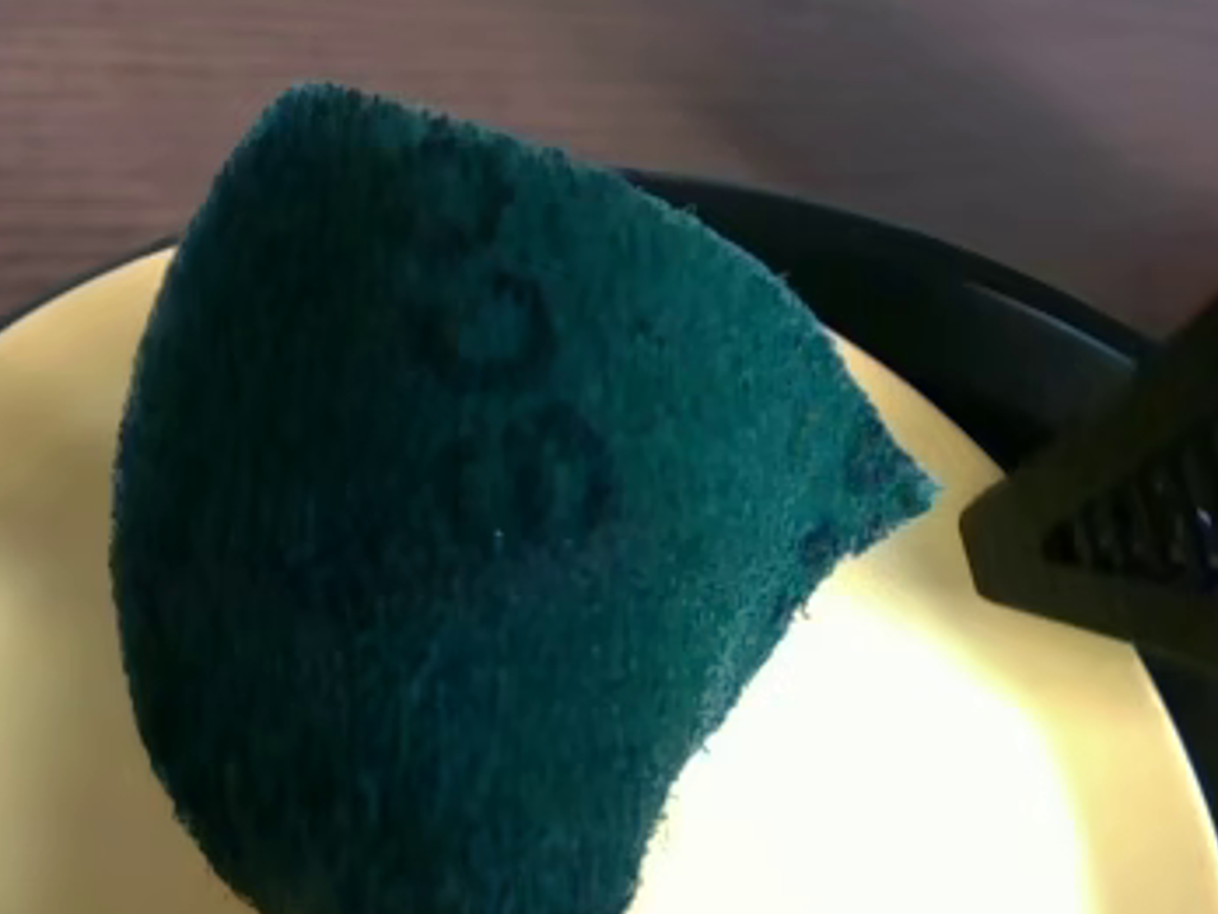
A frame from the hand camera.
- the green sponge distance to camera: 3 inches
